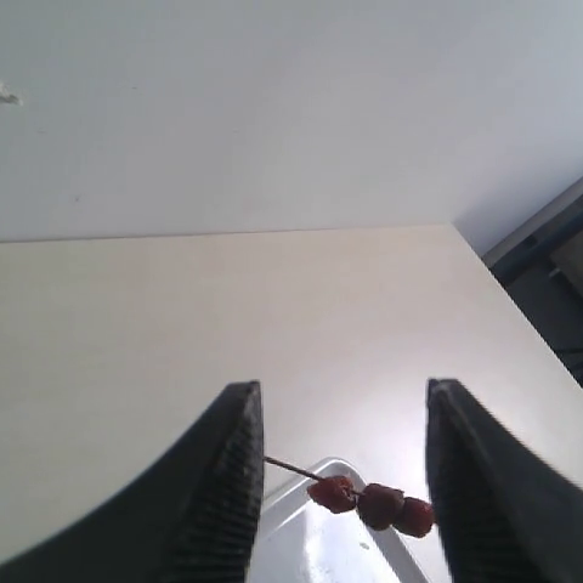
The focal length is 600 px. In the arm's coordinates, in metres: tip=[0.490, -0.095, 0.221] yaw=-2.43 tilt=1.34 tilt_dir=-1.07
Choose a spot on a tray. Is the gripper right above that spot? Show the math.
Tray: at (306, 543)
Spot straight below the gripper: below the image
Offset right in the image ≈ 0.187 m
Offset up in the image ≈ 0.130 m
Image right, in the arm's axes = (cos(yaw), sin(yaw)) = (cos(-2.43), sin(-2.43)) = (-0.757, -0.653)
Image up, in the arm's axes = (-sin(yaw), cos(yaw)) = (0.653, -0.757)
Move = offset right × image right + offset up × image up = 0.187 × (-0.757, -0.653) + 0.130 × (0.653, -0.757) = (-0.057, -0.221) m
Target = tip + move = (0.490, -0.095) + (-0.057, -0.221) = (0.433, -0.316) m
Distance to move = √((-0.057)² + (-0.221)²) = 0.228 m
Lined up (within 0.02 m)? 0.228 ≥ 0.02, so no
